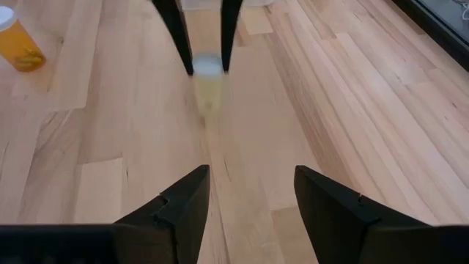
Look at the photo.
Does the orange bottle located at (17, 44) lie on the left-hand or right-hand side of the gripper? Left.
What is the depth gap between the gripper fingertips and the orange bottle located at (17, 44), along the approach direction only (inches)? 8.7 in.
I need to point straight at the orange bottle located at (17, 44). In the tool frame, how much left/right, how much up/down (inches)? Left: 11.1 in / up: 2.2 in.
